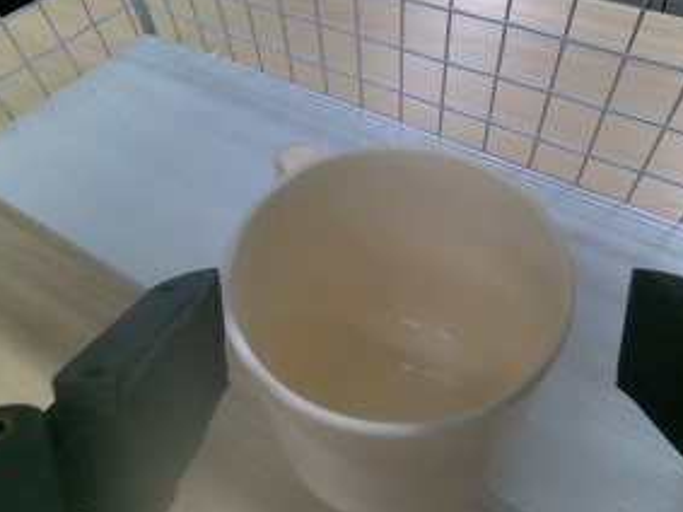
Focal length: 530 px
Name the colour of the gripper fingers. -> The gripper fingers are dark grey to black.
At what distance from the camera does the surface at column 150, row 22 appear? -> ~15.0 in
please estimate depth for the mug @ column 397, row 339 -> ~7.5 in
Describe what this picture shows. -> A cream mug stands between two dark gripper fingers, with a pale flat panel and a wire grid behind it on a wood-grain surface.
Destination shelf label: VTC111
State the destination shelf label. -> The destination shelf label is VTC111.
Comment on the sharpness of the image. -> Slightly soft and grainy.
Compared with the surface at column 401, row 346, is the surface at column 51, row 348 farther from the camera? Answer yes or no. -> Yes
